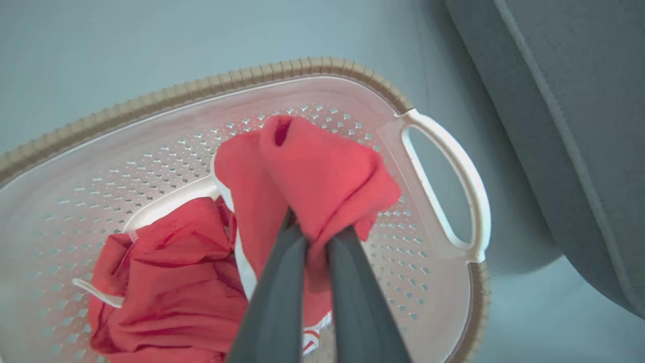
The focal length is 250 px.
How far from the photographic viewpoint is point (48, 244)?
159mm

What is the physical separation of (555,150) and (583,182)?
0.042 metres

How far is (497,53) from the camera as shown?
0.947ft

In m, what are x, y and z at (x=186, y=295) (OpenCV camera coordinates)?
(-0.098, 0.087, 0.174)

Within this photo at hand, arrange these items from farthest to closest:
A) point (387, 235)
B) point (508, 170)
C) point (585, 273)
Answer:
point (508, 170) > point (585, 273) > point (387, 235)

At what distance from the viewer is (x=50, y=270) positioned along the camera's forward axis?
161 millimetres

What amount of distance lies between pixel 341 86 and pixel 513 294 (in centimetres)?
38.7

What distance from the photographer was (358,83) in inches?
6.98

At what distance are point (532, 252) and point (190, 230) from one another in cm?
45.8

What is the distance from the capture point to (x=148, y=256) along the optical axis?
0.180 m

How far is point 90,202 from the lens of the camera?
0.580 ft

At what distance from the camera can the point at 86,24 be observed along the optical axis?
0.969 ft

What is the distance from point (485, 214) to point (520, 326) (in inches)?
12.82

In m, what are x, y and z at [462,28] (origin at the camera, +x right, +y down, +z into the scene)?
(0.189, -0.197, 0.326)

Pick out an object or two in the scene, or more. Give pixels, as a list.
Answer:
- clothing (323, 166)
- smooth white loop handle (454, 166)

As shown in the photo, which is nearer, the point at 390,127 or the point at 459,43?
the point at 390,127

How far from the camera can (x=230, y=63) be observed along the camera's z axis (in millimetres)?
324

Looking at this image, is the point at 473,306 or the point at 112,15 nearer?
the point at 473,306
